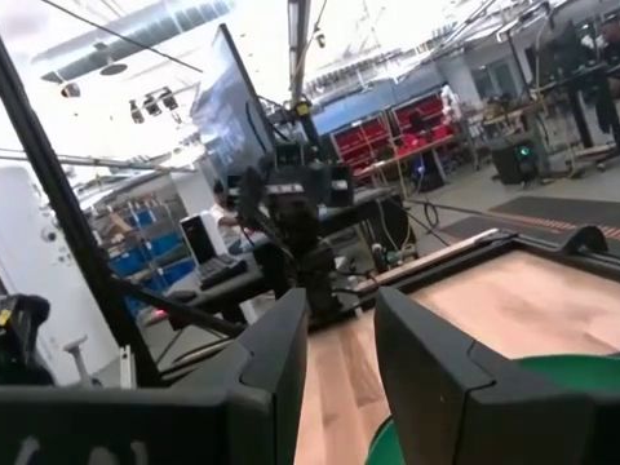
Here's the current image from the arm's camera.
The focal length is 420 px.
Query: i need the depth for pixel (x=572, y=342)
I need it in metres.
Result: 0.448
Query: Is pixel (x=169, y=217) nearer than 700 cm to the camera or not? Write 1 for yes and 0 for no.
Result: 1
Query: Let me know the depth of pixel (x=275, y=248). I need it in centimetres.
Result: 125.3
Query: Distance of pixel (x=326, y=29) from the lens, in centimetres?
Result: 441.3
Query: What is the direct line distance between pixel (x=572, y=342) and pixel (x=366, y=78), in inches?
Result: 177.0
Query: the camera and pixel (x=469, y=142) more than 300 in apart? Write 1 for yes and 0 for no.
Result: 0
